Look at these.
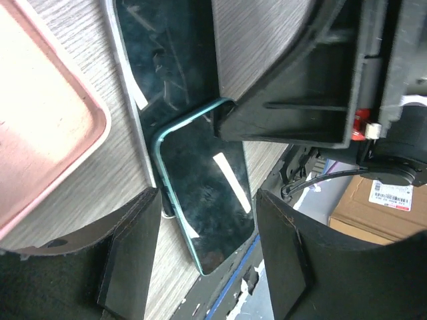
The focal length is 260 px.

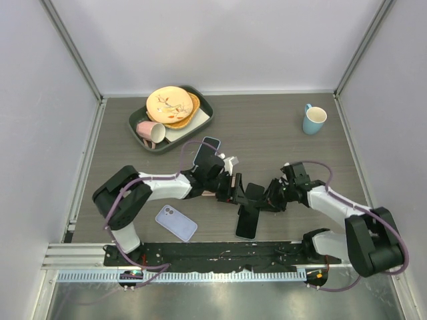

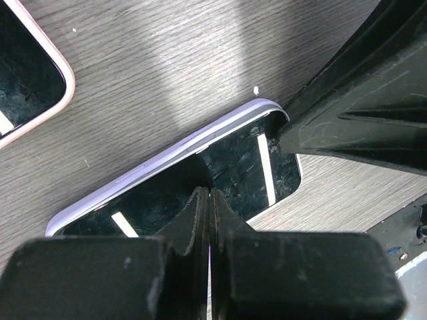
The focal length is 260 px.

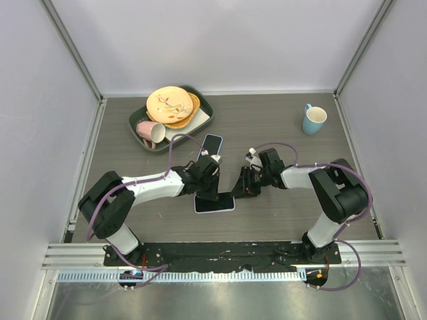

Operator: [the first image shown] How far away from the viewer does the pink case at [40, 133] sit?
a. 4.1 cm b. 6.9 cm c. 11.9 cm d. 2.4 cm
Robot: c. 11.9 cm
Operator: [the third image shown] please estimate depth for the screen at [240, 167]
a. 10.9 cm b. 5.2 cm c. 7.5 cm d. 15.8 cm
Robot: d. 15.8 cm
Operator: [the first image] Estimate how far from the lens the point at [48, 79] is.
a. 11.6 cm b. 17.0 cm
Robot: a. 11.6 cm
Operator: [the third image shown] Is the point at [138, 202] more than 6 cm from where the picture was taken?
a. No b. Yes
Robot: b. Yes
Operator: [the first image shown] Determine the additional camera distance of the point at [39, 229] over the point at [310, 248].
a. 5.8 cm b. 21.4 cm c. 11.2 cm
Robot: a. 5.8 cm
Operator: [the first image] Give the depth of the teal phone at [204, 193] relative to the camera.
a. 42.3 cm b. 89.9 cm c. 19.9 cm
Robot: c. 19.9 cm
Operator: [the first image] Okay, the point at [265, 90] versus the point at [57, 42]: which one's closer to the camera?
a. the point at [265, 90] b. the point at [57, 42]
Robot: b. the point at [57, 42]
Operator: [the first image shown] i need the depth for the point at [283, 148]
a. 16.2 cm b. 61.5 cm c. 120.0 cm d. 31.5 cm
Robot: d. 31.5 cm
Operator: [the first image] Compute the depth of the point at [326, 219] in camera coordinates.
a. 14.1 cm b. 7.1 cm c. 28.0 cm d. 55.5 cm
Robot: d. 55.5 cm
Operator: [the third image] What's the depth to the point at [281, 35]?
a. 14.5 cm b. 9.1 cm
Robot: a. 14.5 cm
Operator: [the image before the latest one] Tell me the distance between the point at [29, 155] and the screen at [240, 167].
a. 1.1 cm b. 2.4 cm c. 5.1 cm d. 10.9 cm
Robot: d. 10.9 cm
